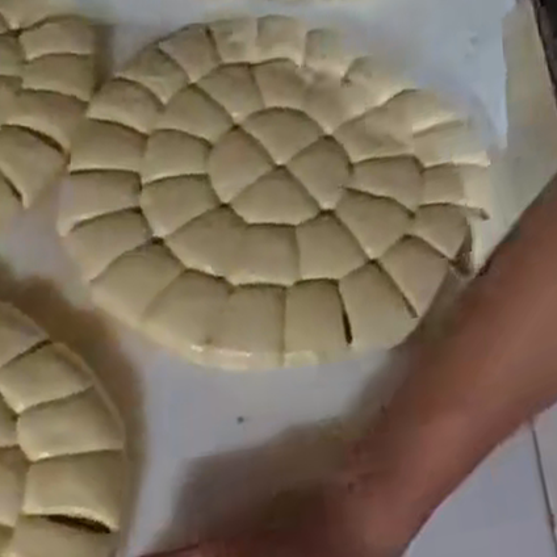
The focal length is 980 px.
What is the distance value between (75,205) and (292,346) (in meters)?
0.175

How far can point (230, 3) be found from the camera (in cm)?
78.0

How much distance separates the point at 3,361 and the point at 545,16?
51.7 cm

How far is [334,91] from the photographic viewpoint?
2.308 ft

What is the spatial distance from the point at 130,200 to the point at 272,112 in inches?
4.75

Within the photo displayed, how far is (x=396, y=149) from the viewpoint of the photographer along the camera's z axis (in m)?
0.671

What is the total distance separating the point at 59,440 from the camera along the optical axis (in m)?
0.556

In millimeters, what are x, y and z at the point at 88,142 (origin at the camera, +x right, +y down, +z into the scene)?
(-132, -94, 673)

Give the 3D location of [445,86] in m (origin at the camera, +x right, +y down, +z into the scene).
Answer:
(0.125, -0.144, 0.730)

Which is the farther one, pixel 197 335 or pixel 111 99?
pixel 111 99

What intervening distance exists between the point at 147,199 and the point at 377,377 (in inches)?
7.54

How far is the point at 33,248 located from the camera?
25.05 inches

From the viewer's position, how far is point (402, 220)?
25.16 inches

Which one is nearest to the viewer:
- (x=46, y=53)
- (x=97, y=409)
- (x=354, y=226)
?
(x=97, y=409)

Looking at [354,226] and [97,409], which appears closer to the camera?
[97,409]

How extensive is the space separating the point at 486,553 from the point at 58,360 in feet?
0.876

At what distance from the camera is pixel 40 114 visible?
2.229ft

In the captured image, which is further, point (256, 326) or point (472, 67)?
point (472, 67)

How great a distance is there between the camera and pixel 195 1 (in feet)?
2.566

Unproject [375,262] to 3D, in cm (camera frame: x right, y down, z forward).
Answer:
(6.1, -1.1, 62.4)

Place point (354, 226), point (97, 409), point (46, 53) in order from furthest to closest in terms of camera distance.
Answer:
point (46, 53)
point (354, 226)
point (97, 409)

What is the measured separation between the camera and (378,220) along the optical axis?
63.7 centimetres

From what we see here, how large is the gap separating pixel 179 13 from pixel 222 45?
0.274 feet
